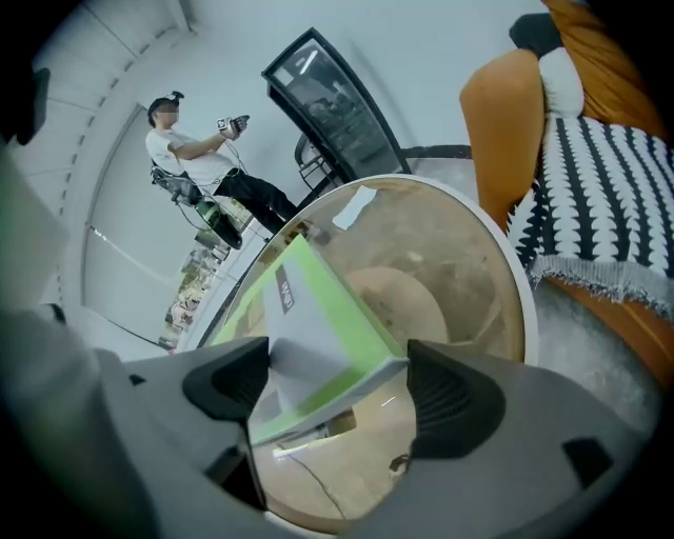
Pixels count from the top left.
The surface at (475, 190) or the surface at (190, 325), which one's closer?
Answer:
the surface at (475, 190)
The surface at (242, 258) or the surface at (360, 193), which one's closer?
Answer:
the surface at (360, 193)
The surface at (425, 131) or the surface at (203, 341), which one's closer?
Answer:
the surface at (425, 131)
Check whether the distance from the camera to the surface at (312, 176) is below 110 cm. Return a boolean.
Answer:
false
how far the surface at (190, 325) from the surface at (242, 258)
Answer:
around 152 cm
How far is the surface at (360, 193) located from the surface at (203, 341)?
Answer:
around 330 cm
